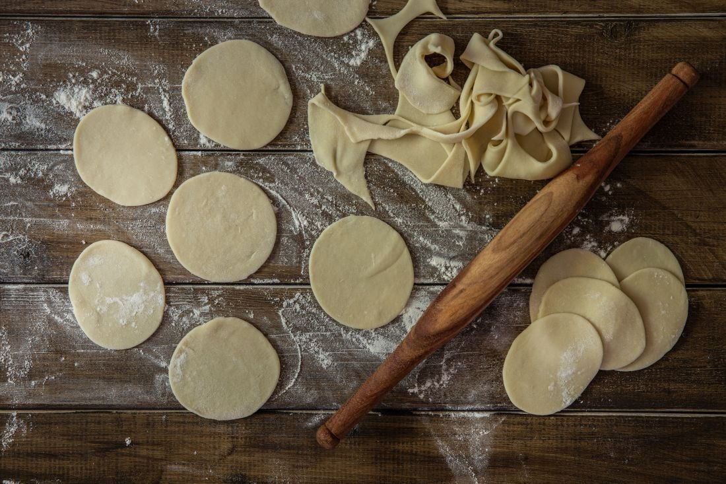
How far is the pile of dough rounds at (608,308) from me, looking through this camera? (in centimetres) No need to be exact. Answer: Looks like 50 centimetres.
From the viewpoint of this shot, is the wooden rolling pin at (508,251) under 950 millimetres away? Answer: Yep
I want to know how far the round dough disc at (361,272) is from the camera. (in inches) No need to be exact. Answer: Depth: 20 inches.
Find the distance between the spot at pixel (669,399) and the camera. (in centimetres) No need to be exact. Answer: Somewhere near 52 centimetres.
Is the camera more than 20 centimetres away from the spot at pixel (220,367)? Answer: Yep
